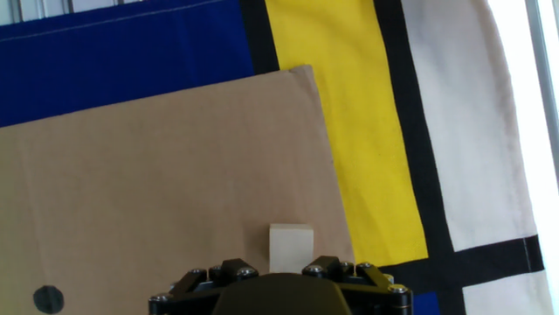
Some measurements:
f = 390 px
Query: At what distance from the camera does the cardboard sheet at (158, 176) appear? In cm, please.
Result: 30.1 centimeters
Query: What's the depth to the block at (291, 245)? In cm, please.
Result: 27.3 centimeters
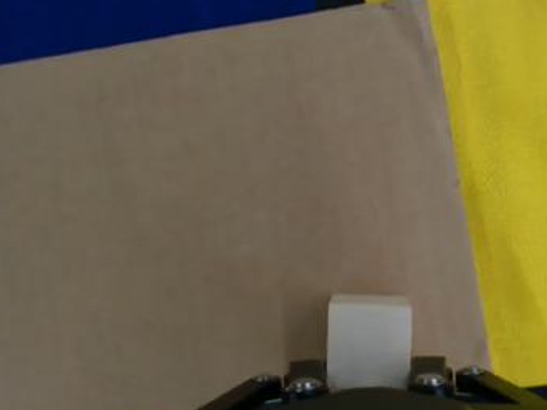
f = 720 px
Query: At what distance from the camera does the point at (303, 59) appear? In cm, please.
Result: 29.3 centimeters
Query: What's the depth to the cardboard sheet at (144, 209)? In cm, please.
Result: 30.3 centimeters
